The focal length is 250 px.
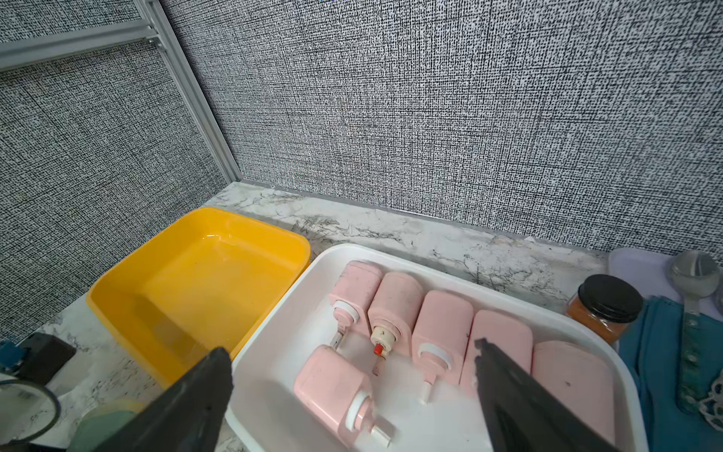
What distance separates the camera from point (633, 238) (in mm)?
392

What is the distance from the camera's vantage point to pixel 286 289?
36.2cm

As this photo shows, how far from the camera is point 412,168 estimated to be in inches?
20.87

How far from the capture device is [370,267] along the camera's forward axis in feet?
1.148

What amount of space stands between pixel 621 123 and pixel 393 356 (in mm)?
419

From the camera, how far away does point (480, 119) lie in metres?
0.419

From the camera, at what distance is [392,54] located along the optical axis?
0.431 metres

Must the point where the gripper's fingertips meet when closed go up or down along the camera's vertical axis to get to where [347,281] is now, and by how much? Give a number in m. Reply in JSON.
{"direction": "down", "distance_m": 0.026}

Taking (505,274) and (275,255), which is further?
(275,255)

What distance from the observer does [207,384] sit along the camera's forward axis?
0.269 ft

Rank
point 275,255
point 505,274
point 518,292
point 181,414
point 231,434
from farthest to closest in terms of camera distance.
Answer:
point 275,255 > point 505,274 > point 518,292 > point 231,434 > point 181,414

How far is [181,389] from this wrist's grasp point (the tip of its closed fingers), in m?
0.055

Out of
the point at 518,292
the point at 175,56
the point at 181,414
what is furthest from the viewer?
the point at 175,56

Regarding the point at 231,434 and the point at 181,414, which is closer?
the point at 181,414

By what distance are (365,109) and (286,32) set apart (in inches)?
8.32

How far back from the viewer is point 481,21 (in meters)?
0.350

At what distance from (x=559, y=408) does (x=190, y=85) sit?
90.8cm

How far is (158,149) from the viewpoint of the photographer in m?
0.700

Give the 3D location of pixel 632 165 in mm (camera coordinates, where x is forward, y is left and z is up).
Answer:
(353, -392, 70)

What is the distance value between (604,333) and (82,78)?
96.2 cm

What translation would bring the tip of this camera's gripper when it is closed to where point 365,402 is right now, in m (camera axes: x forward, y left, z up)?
(0.148, -0.012, -0.113)

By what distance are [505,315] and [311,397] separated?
22.5 cm

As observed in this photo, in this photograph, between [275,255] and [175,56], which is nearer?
[275,255]

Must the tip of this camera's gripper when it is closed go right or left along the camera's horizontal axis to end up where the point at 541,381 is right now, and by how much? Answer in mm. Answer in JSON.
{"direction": "right", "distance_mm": 165}

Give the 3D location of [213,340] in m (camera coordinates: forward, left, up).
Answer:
(0.409, 0.224, -0.182)

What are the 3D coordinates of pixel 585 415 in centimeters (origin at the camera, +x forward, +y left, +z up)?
(19.4, -18.0, -14.1)

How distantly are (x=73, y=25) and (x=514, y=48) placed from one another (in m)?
0.821
